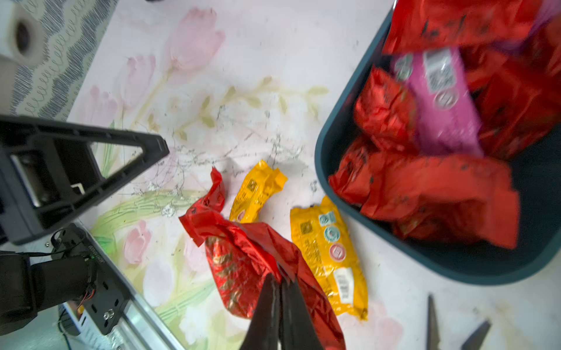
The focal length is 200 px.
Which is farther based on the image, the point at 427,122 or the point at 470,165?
the point at 427,122

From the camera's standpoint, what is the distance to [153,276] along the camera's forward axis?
0.29 meters

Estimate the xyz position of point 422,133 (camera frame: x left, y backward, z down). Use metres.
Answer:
(-0.125, -0.169, -0.031)

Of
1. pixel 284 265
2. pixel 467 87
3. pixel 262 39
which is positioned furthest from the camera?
pixel 262 39

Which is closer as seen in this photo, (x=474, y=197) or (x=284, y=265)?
(x=284, y=265)

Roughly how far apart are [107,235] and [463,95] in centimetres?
49.9

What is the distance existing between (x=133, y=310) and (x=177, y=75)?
1.154 feet

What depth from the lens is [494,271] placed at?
132 mm

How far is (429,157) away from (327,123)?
0.08 metres

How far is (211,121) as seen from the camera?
29.5 centimetres

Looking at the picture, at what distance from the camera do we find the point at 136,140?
0.462ft

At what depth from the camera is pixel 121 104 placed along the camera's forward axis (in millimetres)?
363

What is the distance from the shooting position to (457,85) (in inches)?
6.17

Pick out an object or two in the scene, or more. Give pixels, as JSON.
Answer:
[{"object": "red bag", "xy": [242, 258]}]

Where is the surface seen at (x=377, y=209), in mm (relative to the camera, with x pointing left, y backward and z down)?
(-76, -150, 27)

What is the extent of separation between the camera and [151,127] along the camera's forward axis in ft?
1.09

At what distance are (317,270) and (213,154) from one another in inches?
7.81

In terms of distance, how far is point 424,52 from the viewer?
0.17 m
